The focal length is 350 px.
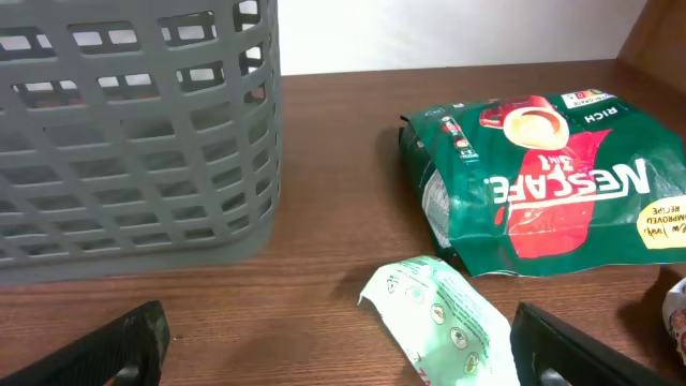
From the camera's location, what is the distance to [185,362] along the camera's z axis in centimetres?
23.1

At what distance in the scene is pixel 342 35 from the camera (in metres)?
0.556

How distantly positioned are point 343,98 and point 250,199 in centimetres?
30.3

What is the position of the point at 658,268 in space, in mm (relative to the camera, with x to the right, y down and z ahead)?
(259, 62, 280)

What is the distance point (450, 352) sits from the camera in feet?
0.677

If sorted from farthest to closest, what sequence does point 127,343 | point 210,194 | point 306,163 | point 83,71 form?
point 306,163 → point 210,194 → point 83,71 → point 127,343

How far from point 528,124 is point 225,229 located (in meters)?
0.274

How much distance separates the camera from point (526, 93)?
1.717ft

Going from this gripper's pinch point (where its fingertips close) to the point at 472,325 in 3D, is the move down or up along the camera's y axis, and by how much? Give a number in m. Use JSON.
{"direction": "down", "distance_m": 0.043}

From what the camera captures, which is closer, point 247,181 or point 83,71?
point 83,71

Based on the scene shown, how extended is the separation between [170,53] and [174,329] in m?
0.191

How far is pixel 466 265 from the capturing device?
0.816ft

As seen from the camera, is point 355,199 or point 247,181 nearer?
point 247,181

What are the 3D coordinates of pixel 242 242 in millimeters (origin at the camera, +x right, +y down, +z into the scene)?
(-80, 42, 286)

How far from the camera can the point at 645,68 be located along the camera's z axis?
0.574 m

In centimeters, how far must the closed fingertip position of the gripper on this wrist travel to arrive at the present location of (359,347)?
16.0

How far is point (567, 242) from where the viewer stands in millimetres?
263

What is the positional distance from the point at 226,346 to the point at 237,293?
4.3 cm

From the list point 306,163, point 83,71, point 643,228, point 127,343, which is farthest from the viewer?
point 306,163

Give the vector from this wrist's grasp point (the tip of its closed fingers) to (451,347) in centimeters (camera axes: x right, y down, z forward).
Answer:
(6.7, 5.8, 11.1)

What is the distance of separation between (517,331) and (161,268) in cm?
27.8

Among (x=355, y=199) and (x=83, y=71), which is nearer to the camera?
(x=83, y=71)

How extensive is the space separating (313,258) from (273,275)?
0.116 ft

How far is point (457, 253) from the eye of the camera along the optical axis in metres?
0.260

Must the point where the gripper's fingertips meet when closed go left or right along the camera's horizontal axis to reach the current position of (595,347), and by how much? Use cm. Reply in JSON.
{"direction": "right", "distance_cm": 5.1}

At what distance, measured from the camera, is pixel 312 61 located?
579 millimetres

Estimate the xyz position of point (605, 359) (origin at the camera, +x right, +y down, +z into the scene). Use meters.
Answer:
(0.049, 0.031, 0.064)
